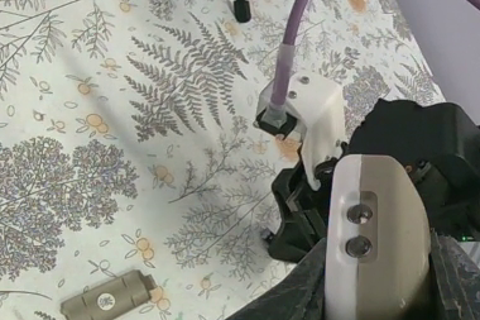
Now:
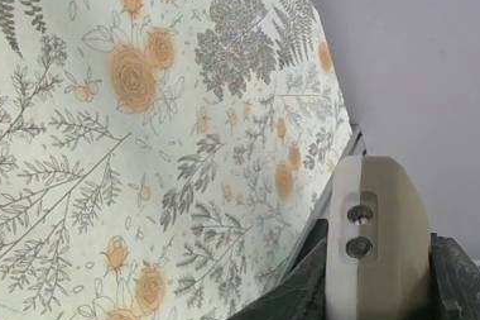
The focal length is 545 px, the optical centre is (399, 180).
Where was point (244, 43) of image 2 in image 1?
hidden
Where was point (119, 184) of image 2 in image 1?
hidden
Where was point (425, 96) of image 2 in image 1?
out of view
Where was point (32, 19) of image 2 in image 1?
[227, 107]
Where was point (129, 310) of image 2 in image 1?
hidden
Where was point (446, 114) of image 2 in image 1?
out of view
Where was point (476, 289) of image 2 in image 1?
on the gripper
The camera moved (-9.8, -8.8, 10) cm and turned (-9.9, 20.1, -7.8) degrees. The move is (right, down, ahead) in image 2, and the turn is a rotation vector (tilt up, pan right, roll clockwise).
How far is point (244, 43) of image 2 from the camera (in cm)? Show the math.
Match in image 1: hidden, so can't triangulate
Depth by eye ~ 51.4 cm
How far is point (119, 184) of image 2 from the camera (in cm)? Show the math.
Match in image 1: hidden, so can't triangulate
Depth by eye ~ 34.5 cm
